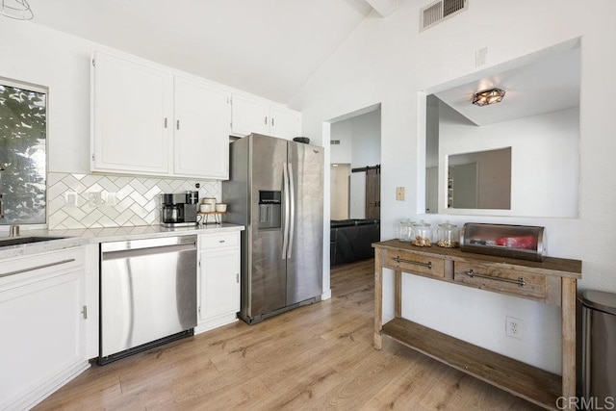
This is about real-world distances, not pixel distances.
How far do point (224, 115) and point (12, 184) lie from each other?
6.01ft

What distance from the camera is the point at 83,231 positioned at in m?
2.02

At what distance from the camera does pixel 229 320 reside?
8.13 feet

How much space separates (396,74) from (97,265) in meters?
2.98

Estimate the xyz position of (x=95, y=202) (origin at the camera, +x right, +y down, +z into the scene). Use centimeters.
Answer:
(-194, -3, 225)

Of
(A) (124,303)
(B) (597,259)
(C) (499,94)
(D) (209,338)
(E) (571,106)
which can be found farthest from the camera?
(E) (571,106)

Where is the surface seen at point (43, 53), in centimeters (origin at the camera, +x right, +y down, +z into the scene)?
(-217, -125, 202)

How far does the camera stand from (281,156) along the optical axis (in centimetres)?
265

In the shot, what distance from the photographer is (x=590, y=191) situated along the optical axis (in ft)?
4.76

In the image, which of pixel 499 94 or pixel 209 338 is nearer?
pixel 209 338

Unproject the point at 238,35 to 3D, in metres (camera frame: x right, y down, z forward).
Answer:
(-0.71, -1.73, 2.51)

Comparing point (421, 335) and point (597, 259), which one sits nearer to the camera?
point (597, 259)

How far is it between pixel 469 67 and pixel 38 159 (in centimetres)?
360

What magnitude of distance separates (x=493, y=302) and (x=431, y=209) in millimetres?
4024

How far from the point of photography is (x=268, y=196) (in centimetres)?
259

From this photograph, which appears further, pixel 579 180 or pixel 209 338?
pixel 209 338

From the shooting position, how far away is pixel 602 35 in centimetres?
142

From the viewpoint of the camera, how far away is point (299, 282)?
111 inches

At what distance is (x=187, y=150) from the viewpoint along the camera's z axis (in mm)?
2467

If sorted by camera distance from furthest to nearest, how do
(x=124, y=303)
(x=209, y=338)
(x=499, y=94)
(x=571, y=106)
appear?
(x=571, y=106) > (x=499, y=94) > (x=209, y=338) > (x=124, y=303)

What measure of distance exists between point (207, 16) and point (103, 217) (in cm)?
208

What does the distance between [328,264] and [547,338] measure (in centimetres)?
208

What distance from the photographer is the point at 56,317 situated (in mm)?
1566
